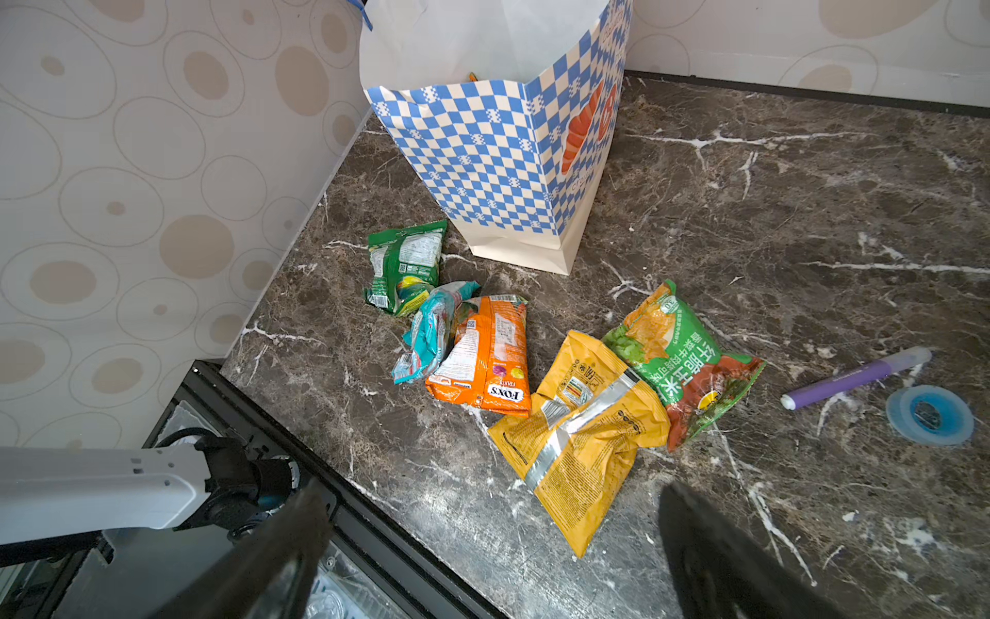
1. how much up/down does the arm need to go, in the tool frame, to face the paper bag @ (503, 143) straight on
(Unit: inches) Reply in plain English.
Offset is 2.9in up.
2. Left or right of the gripper: the small blue tape roll? Reply in plain English.
From what I can see, right.
3. How far ahead of your fingertips is the small blue tape roll, counting only the way the gripper faces in inches? Reply in plain English.
Around 7.4in forward.
